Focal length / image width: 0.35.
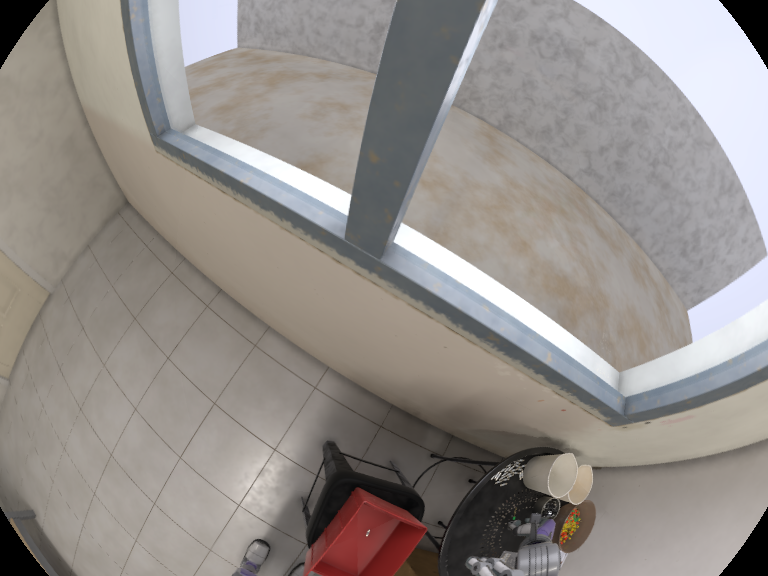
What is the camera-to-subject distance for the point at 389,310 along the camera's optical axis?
0.40 metres

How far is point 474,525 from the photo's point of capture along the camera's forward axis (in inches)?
15.58

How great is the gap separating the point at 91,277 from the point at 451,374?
1.88 metres

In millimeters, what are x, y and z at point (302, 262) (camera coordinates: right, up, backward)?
(-133, 42, -420)

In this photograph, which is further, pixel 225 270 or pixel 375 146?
pixel 225 270

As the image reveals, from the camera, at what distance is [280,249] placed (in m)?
0.42

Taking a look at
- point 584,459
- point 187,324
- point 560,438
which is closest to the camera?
point 560,438

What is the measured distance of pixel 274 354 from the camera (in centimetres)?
100.4

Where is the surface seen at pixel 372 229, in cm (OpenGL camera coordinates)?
(-1.2, 6.1, -27.3)

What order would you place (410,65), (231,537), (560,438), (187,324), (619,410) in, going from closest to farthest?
(410,65), (619,410), (560,438), (231,537), (187,324)

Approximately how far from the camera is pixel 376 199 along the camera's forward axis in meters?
0.24

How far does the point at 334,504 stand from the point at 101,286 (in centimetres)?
158.4

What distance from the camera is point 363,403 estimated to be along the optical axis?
99.7 centimetres

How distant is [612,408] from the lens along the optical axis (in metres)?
0.29

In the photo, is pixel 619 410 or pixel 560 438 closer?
pixel 619 410

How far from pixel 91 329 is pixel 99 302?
0.15 metres

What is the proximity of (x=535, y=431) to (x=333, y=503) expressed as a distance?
51.2 cm

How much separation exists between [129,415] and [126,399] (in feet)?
0.24

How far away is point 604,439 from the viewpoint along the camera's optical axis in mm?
384

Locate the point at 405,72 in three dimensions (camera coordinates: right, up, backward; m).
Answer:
(0.014, 0.140, -0.133)

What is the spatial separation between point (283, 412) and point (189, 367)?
0.45 metres

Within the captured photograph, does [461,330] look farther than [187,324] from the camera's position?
No

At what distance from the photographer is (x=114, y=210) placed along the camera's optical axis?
1.04m
